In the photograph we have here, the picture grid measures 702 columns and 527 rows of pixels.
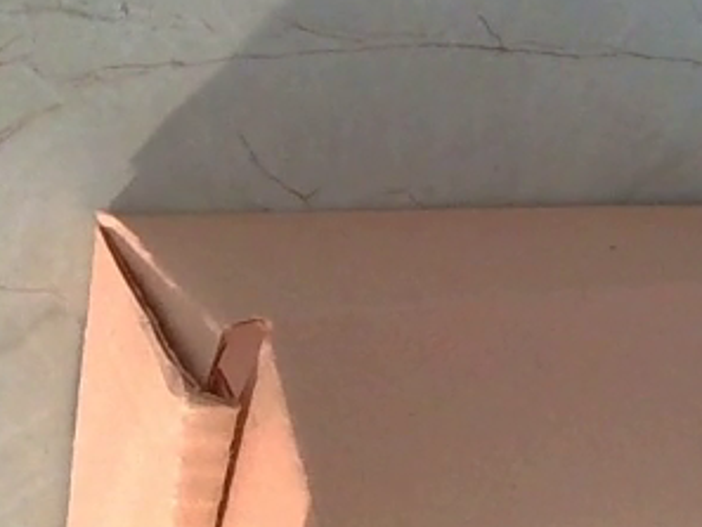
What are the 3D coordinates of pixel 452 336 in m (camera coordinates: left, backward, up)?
(-0.012, -0.111, -0.009)

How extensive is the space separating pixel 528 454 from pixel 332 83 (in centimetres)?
6.1

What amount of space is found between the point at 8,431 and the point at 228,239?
44 millimetres

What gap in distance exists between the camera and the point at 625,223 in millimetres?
165

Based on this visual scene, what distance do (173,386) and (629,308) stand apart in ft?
0.21

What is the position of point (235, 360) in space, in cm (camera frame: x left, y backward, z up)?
(1.3, -10.3, -1.1)

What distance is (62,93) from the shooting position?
0.12 metres

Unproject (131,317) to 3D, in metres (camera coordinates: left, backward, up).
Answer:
(0.027, -0.118, -0.007)

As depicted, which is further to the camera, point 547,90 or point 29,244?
point 547,90

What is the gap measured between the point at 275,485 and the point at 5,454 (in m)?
0.06

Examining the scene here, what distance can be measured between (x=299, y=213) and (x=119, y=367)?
0.121 ft

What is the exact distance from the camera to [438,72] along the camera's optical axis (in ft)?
0.47

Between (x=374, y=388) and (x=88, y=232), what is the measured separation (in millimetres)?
48

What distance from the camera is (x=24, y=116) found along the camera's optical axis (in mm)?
115

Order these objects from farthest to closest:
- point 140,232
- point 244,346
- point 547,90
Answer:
point 547,90 → point 140,232 → point 244,346

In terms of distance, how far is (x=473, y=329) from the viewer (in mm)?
113

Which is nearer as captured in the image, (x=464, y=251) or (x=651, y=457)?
(x=651, y=457)

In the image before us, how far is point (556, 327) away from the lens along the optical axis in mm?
120

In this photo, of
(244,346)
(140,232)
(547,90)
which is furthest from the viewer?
(547,90)

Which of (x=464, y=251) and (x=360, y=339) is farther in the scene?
(x=464, y=251)

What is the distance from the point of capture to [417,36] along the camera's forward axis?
138mm

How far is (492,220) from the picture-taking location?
0.506 feet

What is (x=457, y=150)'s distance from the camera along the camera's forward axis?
153 mm
